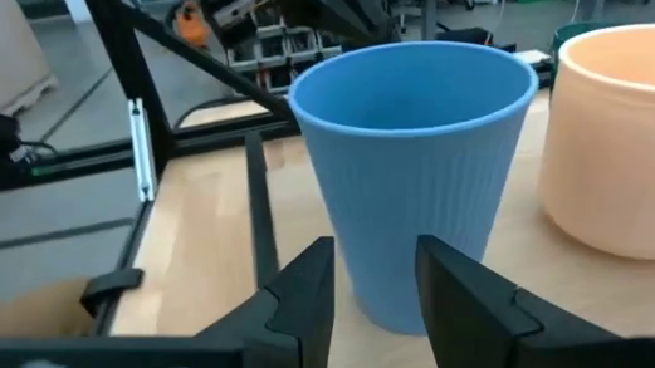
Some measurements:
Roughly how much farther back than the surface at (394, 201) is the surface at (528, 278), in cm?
~7.1 centimetres
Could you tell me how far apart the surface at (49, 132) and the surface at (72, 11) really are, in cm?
~301.9 centimetres
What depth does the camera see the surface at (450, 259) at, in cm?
~8.7 centimetres
